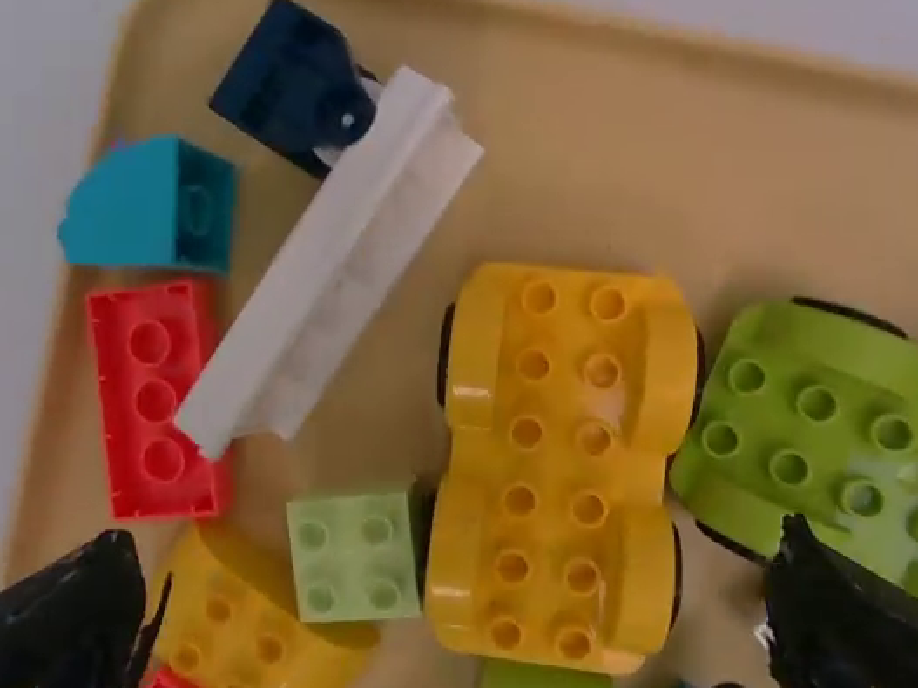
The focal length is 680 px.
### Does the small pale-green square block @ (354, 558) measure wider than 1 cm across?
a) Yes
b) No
a)

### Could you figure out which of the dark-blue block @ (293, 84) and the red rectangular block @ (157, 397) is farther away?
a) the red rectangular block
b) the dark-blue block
a)

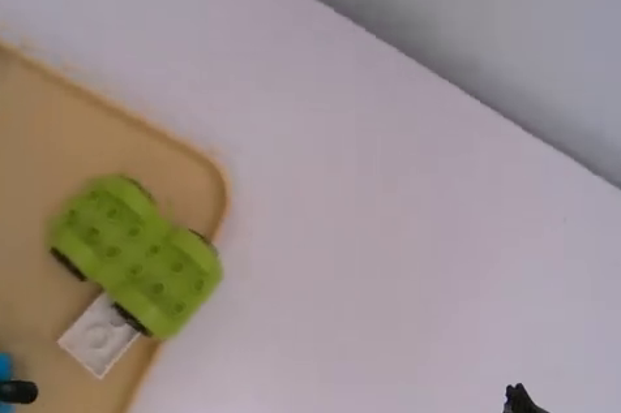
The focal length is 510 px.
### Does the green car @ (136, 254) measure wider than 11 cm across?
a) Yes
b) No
b)

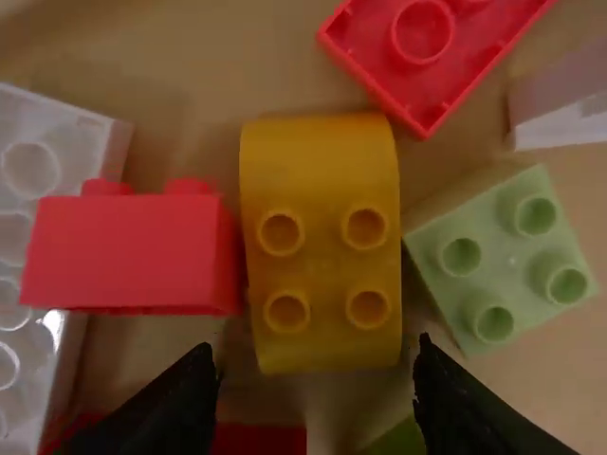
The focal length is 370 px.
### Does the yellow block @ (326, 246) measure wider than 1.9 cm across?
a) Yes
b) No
a)

